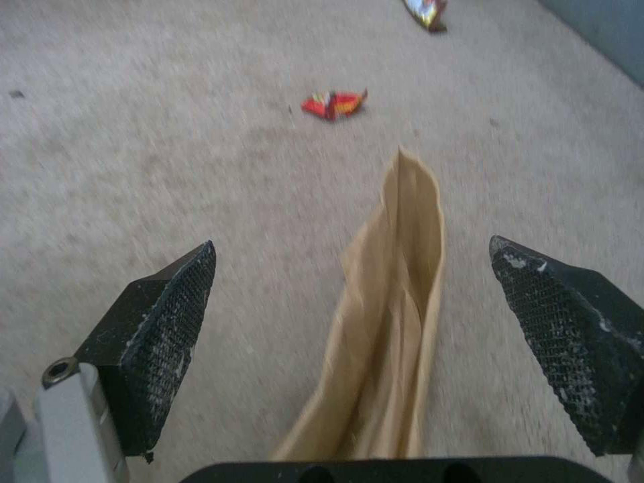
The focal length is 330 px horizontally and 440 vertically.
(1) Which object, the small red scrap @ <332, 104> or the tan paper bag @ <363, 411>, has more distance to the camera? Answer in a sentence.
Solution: Checking the small red scrap @ <332, 104> against the tan paper bag @ <363, 411>, the farther from the camera turns out to be the small red scrap.
